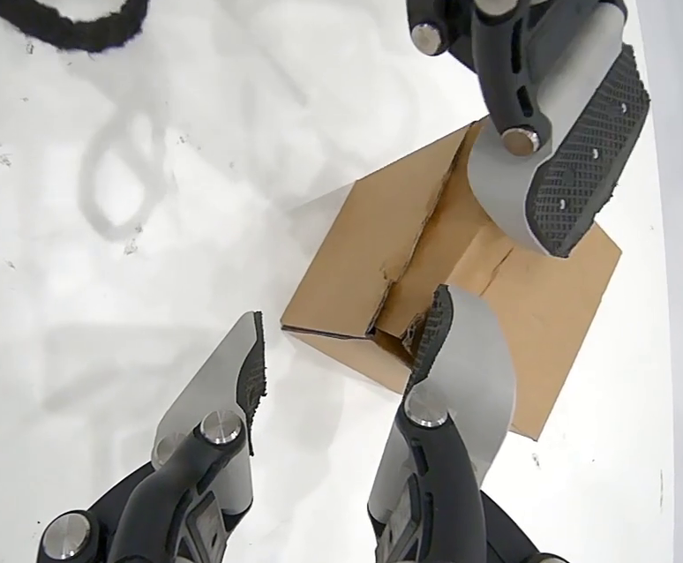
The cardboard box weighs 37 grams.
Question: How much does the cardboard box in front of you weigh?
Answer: The cardboard box weighs 37 grams.

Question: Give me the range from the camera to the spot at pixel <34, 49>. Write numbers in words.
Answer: sixteen centimetres

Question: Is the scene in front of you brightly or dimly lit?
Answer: Brightly lit

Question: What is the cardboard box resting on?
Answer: The cardboard box is resting on a white surface.

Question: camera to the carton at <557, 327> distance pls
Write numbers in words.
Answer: sixteen centimetres

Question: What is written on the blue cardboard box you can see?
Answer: The box is brown, and no writing is visible.

